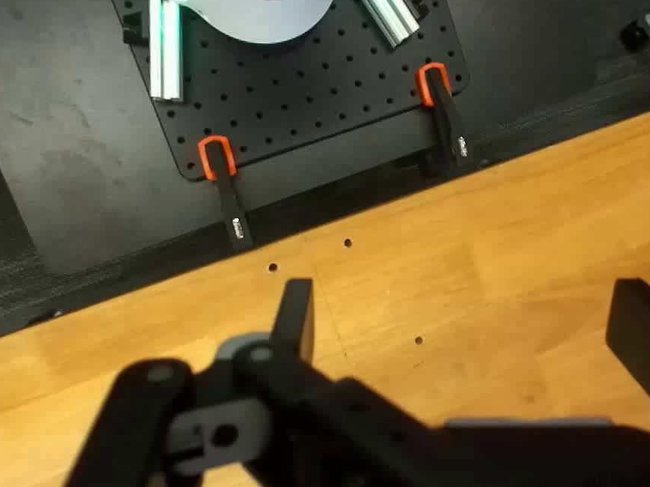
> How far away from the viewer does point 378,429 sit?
8.5 cm
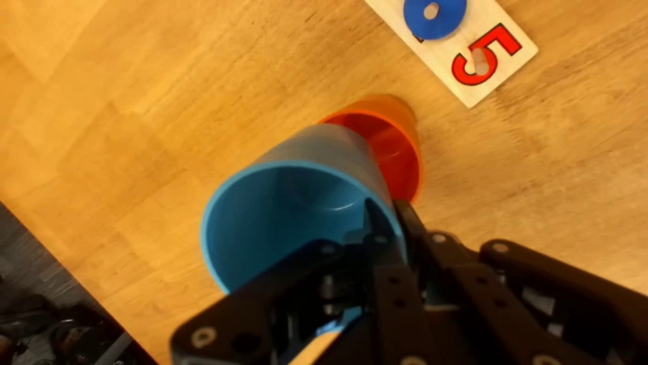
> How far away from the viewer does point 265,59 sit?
30.5 cm
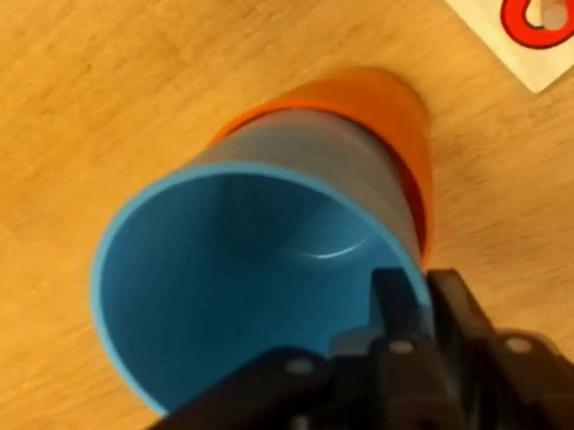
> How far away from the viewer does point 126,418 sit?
41.4 cm
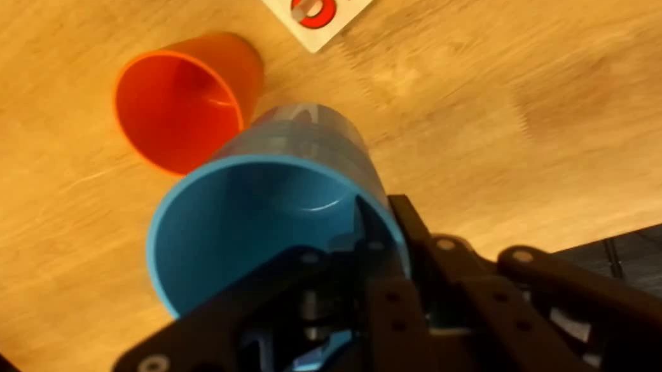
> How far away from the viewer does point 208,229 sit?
17.7 cm
